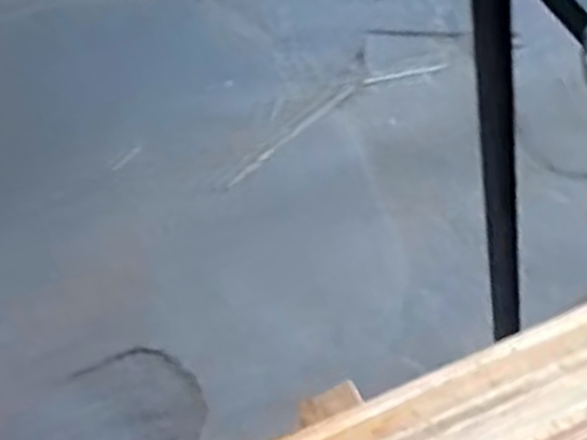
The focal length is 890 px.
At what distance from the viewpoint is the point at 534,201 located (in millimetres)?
2321

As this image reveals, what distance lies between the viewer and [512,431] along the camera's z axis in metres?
0.545

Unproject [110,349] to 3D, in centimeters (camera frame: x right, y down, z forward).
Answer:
(-50.5, 36.1, 254.9)

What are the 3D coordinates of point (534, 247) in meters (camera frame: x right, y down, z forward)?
(0.643, 0.073, 2.327)

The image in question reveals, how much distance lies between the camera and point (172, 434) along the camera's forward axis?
88.24 inches

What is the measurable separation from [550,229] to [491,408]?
1.853 metres

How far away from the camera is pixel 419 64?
285.3 cm

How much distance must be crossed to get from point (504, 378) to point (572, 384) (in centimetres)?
4.3

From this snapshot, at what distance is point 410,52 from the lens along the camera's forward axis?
2.901 meters

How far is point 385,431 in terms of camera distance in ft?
1.854

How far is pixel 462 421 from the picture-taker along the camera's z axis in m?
0.554

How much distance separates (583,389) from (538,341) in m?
0.043

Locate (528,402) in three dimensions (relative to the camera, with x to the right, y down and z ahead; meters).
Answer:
(0.149, 0.116, 0.552)

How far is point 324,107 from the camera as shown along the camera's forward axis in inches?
112.43

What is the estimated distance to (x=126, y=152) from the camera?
2852 millimetres
